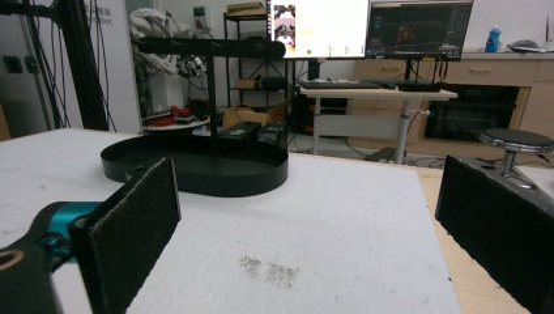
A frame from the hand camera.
Checking: how far is the point at (540, 127) from the point at (268, 113) (m)?
Answer:
2.16 meters.
The tray at (216, 179) or the point at (183, 87), farther from camera?
Answer:
The point at (183, 87).
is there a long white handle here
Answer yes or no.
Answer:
No.
